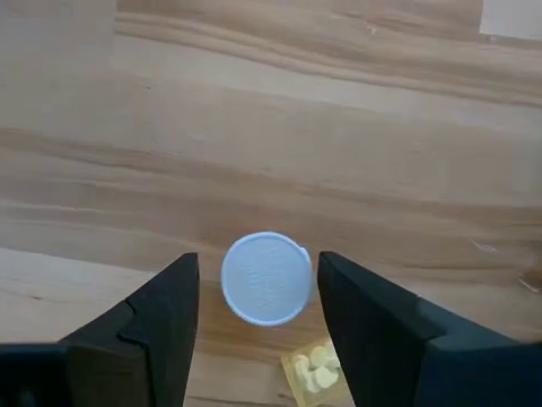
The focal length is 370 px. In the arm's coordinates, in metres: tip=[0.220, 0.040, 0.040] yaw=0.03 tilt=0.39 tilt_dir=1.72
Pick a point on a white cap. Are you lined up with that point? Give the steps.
White cap: at (265, 263)
Where the gripper would land: (264, 266)
Error right in the picture ≈ 0.001 m
Error up in the picture ≈ 0.001 m
Picture right, in the arm's axes = (cos(yaw), sin(yaw)) = (cos(0.03), sin(0.03)) = (1.000, 0.030)
Picture up, in the arm's axes = (-sin(yaw), cos(yaw)) = (-0.030, 1.000)
Move = error right · picture right + error up · picture up = 0.001 · (1.000, 0.030) + 0.001 · (-0.030, 1.000) = (0.001, 0.001) m
Goal = tip + move = (0.220, 0.040) + (0.001, 0.001) = (0.221, 0.041) m
Length of the move = √(0.001² + 0.001²) = 0.001 m
Lined up (within 0.02 m)? 0.001 < 0.02, so yes
